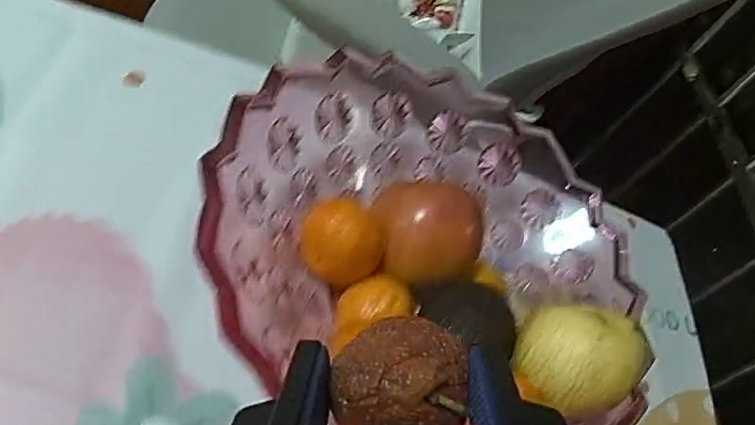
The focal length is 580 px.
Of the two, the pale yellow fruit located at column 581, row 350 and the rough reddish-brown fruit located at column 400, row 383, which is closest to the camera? The closer one is the rough reddish-brown fruit.
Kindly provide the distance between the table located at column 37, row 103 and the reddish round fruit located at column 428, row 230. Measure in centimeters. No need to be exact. Looks like 24 centimeters.
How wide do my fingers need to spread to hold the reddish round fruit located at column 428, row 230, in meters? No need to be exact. 0.05 meters
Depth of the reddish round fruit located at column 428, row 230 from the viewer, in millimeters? That's 302 millimeters.
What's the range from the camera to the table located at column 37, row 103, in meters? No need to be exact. Somewhere near 0.29 meters.
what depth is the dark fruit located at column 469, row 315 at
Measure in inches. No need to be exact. I'd say 11 inches.
